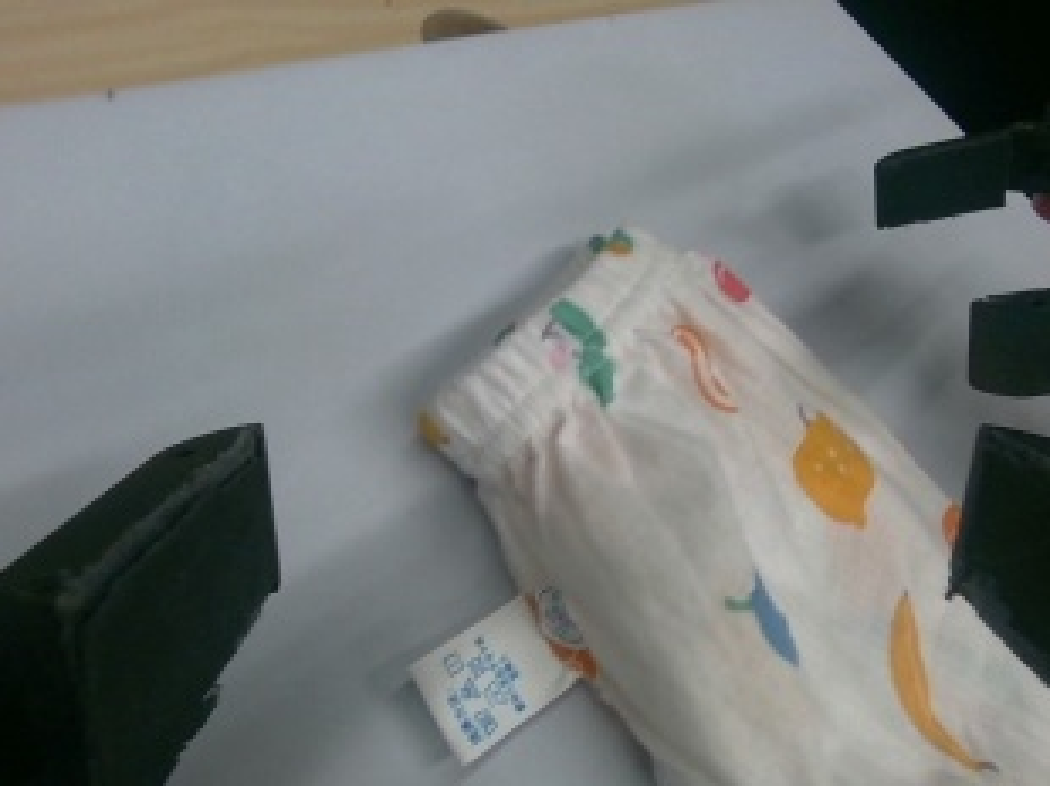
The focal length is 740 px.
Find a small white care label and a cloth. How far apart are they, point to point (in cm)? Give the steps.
Small white care label: at (486, 675), depth ~ 14.3 cm
Cloth: at (611, 472), depth ~ 14.7 cm
Offset across the image ~ 4.6 cm
Depth offset = 14.7 - 14.3 = 0.4 cm
Total distance = sqrt(offset across the image**2 + depth offset**2) = sqrt(4.6**2 + 0.4**2) = 4.6 cm
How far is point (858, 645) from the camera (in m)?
0.187
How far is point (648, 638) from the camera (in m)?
0.140
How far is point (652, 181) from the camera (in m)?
0.257
